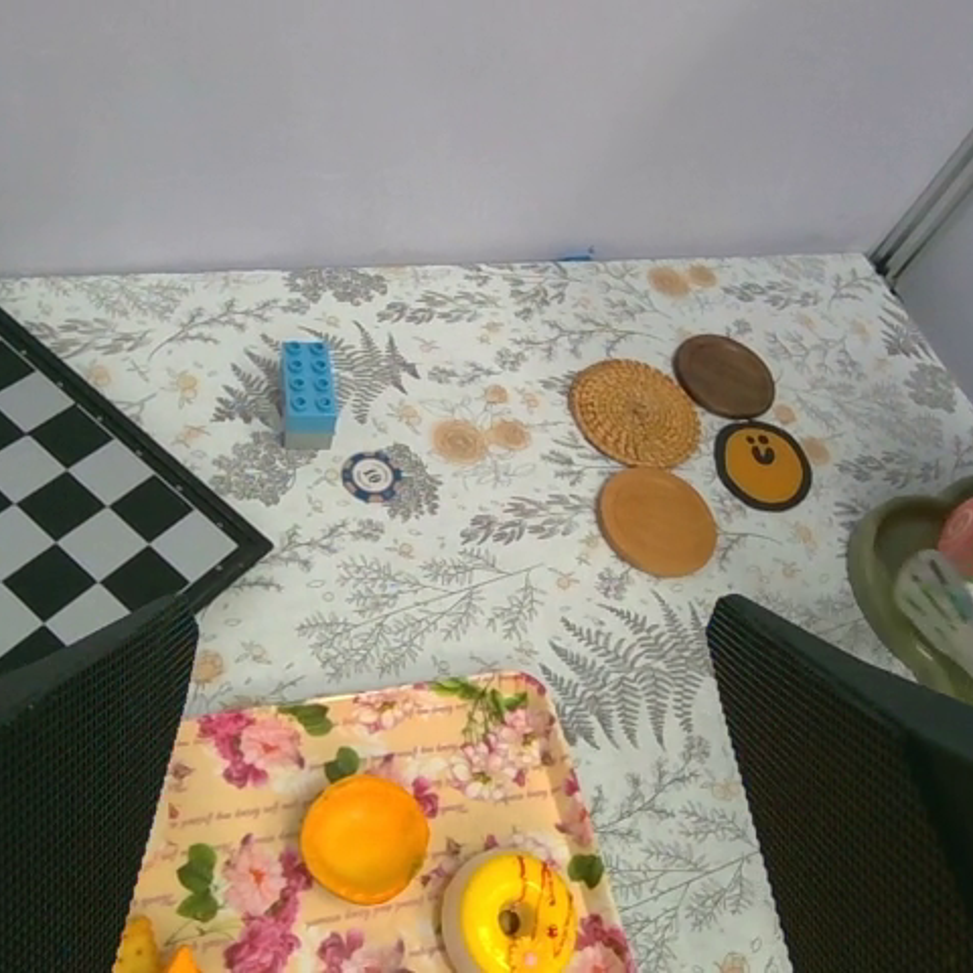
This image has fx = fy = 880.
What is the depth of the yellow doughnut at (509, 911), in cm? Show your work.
Actual size ≈ 6.6 cm
Edges: (442, 911), (574, 911)
Size in the image = 574 - 442 = 132 px
Depth = focal length * actual size / size in the image = 880 * 6.6 / 132 = 44.0 cm
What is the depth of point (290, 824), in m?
0.452
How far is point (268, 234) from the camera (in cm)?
65.3
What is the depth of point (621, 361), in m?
0.712
